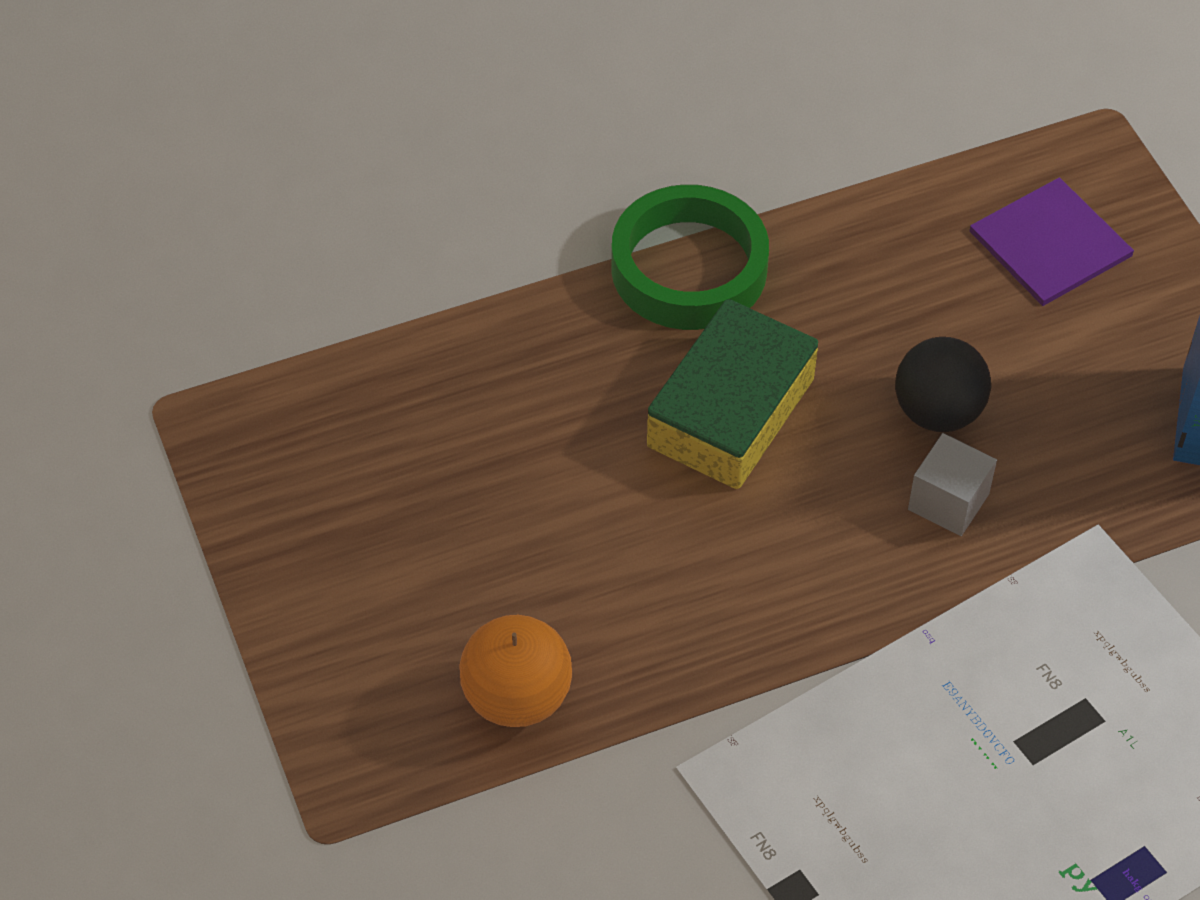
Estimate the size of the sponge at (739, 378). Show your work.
Real size ≈ 10.4 cm
Opposite edges: (683, 463), (778, 322)
Size in the image = √((778 − 683)² + (463 − 322)²) = 170 px
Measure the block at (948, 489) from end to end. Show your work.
Real size ≈ 4.9 cm
Opposite edges: (933, 521), (970, 447)
Size in the image = √((970 − 933)² + (521 − 447)²) = 83 px
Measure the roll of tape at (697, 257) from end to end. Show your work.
Real size ≈ 9.7 cm
Opposite edges: (611, 257), (768, 257)
Size in the image = 768 − 611 = 157 px
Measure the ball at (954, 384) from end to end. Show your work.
Real size ≈ 5.5 cm
Opposite edges: (895, 384), (990, 384)
Size in the image = 990 − 895 = 95 px
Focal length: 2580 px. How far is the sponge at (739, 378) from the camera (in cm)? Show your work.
Distance = focal length × real size / size in the image = 2580 × 10.4 / 170 = 157.8 cm
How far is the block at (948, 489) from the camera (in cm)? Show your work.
Distance = focal length × real size / size in the image = 2580 × 4.9 / 83 = 152.3 cm
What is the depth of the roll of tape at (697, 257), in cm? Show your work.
Distance = focal length × real size / size in the image = 2580 × 9.7 / 157 = 159.4 cm
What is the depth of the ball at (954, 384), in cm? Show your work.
Distance = focal length × real size / size in the image = 2580 × 5.5 / 95 = 149.4 cm
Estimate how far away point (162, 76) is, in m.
1.717
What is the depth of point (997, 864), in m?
1.385
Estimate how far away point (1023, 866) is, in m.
1.385
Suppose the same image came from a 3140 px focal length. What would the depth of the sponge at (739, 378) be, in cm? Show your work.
Distance = focal length × real size / size in the image = 3140 × 10.4 / 170 = 192.1 cm
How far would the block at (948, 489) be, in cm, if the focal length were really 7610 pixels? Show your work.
Distance = focal length × real size / size in the image = 7610 × 4.9 / 83 = 449.3 cm
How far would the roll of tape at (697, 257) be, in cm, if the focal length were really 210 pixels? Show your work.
Distance = focal length × real size / size in the image = 210 × 9.7 / 157 = 13.0 cm
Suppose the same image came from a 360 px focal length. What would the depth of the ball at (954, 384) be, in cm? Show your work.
Distance = focal length × real size / size in the image = 360 × 5.5 / 95 = 20.8 cm
